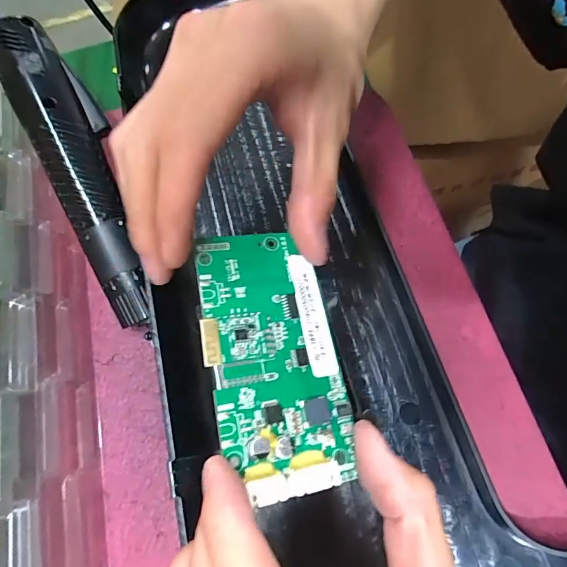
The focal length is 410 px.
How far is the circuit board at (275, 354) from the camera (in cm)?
14.8
